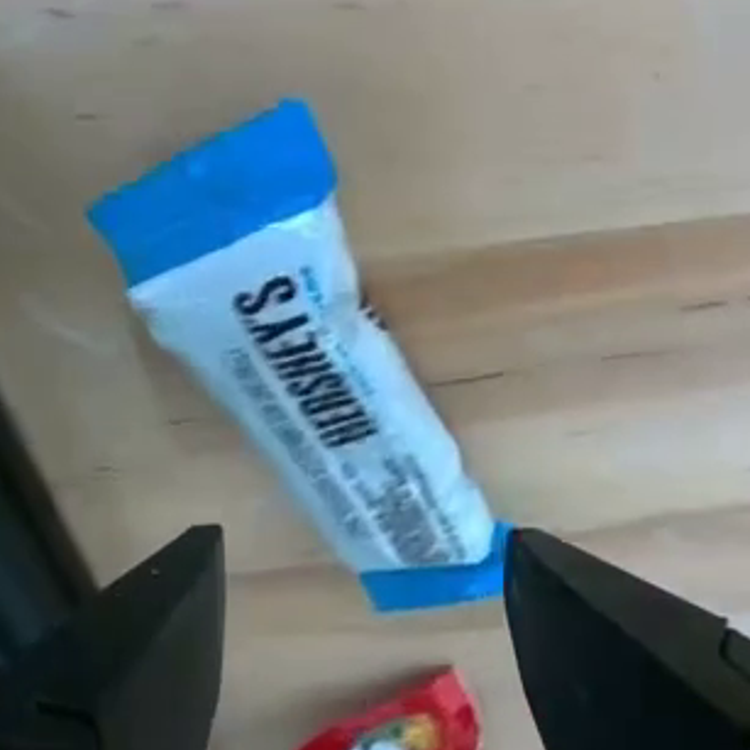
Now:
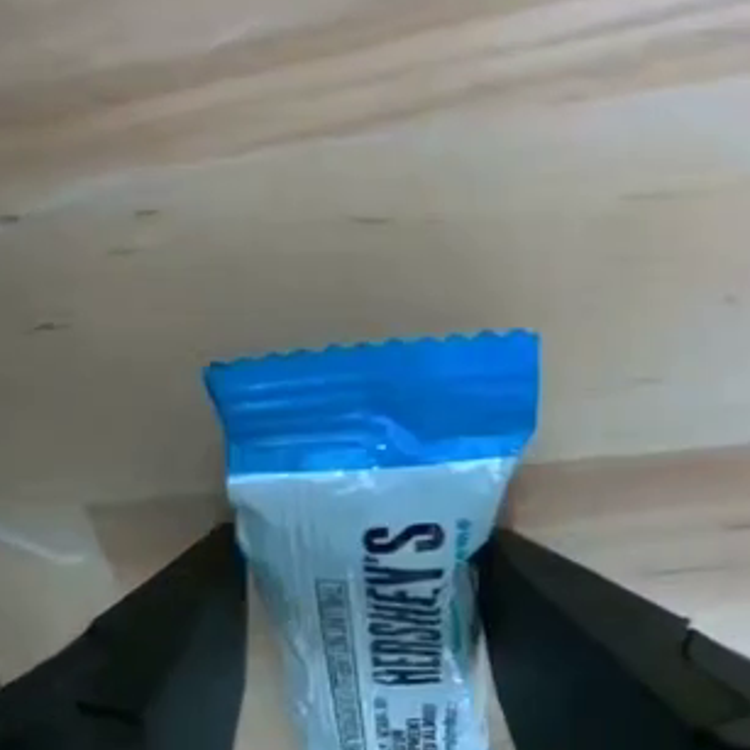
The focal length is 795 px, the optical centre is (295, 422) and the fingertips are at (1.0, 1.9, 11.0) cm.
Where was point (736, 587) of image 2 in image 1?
[688, 372]
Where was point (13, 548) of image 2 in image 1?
[62, 341]
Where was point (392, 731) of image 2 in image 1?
[377, 499]
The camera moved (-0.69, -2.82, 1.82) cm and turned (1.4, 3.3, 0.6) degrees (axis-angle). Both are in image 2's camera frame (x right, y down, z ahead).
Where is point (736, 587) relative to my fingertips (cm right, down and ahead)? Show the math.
In image 1: (688, 372)
Lens distortion: small
Without the rotation = (688, 372) rotated by (-1.4, -3.3, -0.6) degrees = (632, 389)
Parallax in y = 389 - 587 = -198 px
Pixels from centre = 389 - 422 = -33 px
Depth = (focal length * move down - pixels from centre * move ahead) / parallax = (795 * (-2.82) - (-33) * 1.82) / (-198) = (-2241.9 - (-60.06)) / (-198) = -2181.84 / (-198) = 11.0 cm
Right of the camera = (x - centre x) * depth / focal length = (736 - 295) * 11.0 / 795 = 6.1 cm
Down from the camera = (y - centre y) * depth / focal length = (587 - 422) * 11.0 / 795 = 2.3 cm
From the fingertips = (right, down, depth) - fingertips = (6.1, 2.3, 11.0) - (1.0, 1.9, 11.0) = (5.1, 0.4, 0.0) cm
If I closed now, would that point be between the fingertips? no
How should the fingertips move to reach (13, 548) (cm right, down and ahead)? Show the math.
In image 1: (62, 341)
Lens distortion: small
Without the rotation = (62, 341) rotated by (-1.4, -3.3, -0.6) degrees = (11, 362)
Parallax in y = 362 - 548 = -186 px
Pixels from centre = 362 - 422 = -60 px
Depth = (focal length * move down - pixels from centre * move ahead) / parallax = (795 * (-2.82) - (-60) * 1.82) / (-186) = (-2241.9 - (-109.2)) / (-186) = -2132.7 / (-186) = 11.5 cm
Right of the camera = (x - centre x) * depth / focal length = (13 - 295) * 11.5 / 795 = -4.1 cm
Down from the camera = (y - centre y) * depth / focal length = (548 - 422) * 11.5 / 795 = 1.8 cm
From the fingertips = (right, down, depth) - fingertips = (-4.1, 1.8, 11.5) - (1.0, 1.9, 11.0) = (-5.1, -0.1, 0.5) cm
If I closed now, would that point be between the fingertips? no
